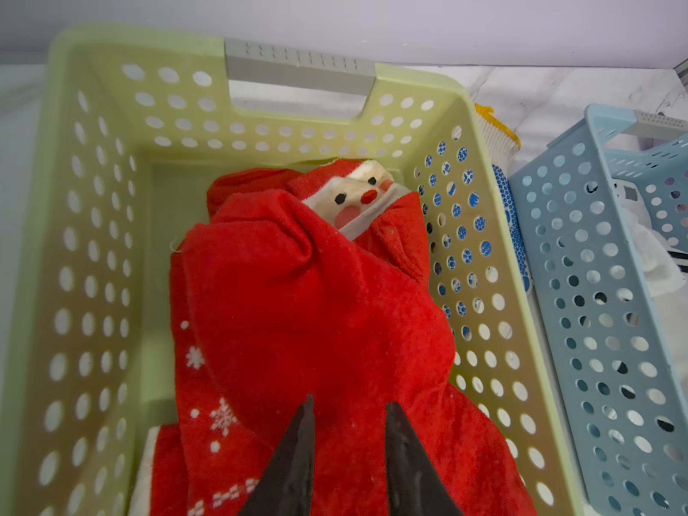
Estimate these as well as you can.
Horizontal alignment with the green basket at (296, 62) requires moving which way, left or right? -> left
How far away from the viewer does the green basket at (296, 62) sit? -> 15 centimeters
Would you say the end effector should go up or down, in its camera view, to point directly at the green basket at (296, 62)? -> up
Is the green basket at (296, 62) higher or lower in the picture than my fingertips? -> higher
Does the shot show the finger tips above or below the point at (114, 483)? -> above
